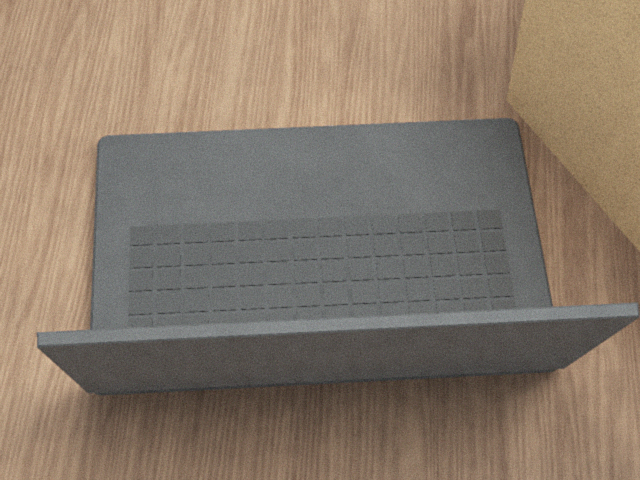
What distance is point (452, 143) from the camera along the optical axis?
3.284ft

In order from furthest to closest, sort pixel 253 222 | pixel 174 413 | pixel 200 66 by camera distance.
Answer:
pixel 200 66
pixel 253 222
pixel 174 413

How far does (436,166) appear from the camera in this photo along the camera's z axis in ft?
3.243

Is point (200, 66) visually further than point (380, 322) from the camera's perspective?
Yes

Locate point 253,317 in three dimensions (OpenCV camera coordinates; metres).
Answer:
(-0.045, 0.052, 0.913)

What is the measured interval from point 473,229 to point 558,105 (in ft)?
0.365

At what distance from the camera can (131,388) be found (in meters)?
0.873

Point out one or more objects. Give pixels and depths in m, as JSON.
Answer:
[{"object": "laptop", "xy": [319, 259], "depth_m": 0.941}]

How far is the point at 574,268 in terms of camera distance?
0.953 metres

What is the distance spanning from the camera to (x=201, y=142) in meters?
1.000

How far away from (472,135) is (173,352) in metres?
0.358

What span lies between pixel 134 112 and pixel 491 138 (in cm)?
27.1

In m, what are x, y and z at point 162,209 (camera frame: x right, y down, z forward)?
(-0.113, -0.022, 0.964)

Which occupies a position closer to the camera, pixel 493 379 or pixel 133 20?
pixel 493 379

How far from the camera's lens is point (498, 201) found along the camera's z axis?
0.971m

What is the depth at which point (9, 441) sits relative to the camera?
34.38 inches

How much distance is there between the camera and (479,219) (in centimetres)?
96.1

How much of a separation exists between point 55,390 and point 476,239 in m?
0.308
